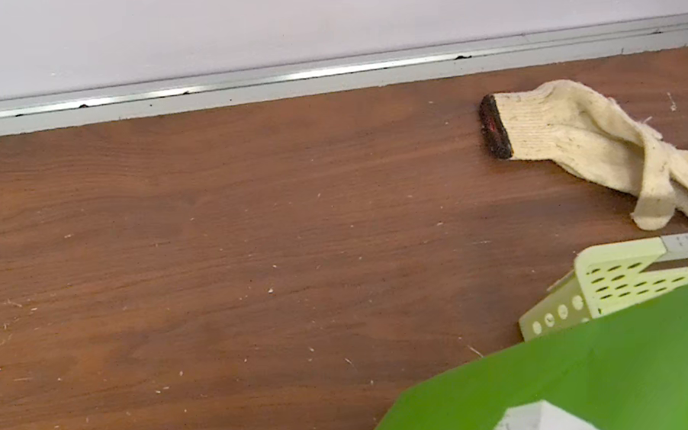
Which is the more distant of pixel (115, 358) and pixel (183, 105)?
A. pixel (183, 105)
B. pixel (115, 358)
A
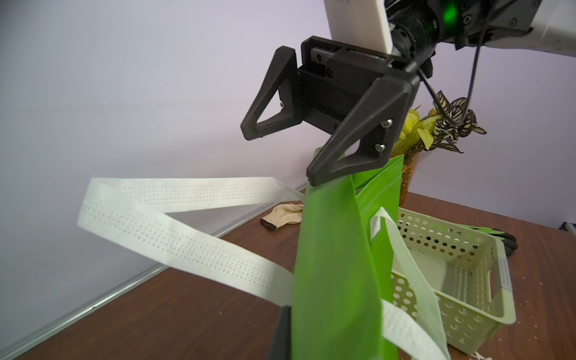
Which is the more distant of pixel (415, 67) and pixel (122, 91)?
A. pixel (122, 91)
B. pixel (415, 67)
A
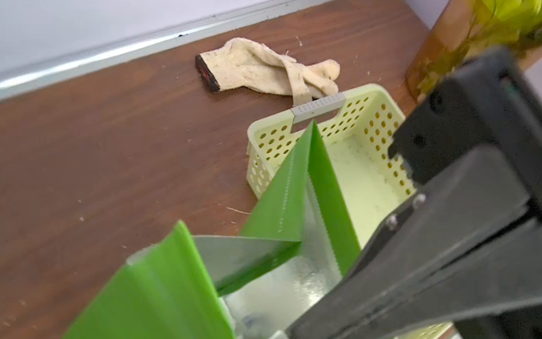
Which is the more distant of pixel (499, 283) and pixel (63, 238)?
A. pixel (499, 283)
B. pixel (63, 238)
B
